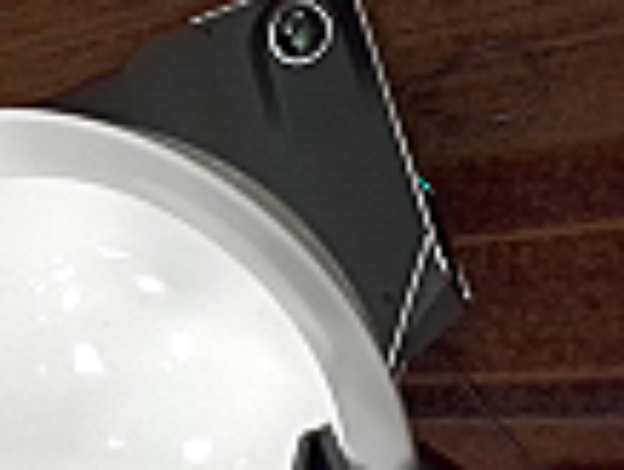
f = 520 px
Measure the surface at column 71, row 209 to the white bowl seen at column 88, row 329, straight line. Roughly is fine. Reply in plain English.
The surface at column 71, row 209 and the white bowl seen at column 88, row 329 are 4 cm apart.
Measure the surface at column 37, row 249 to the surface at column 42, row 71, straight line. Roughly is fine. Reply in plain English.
The surface at column 37, row 249 and the surface at column 42, row 71 are 60 cm apart.
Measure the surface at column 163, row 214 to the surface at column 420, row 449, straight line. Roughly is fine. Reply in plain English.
The surface at column 163, row 214 and the surface at column 420, row 449 are 9 cm apart.
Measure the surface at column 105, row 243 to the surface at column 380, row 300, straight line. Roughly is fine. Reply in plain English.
The surface at column 105, row 243 and the surface at column 380, row 300 are 31 cm apart.
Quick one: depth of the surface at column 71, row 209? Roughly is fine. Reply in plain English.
The surface at column 71, row 209 is at a depth of 15 cm.
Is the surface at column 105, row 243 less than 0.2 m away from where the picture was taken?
Yes
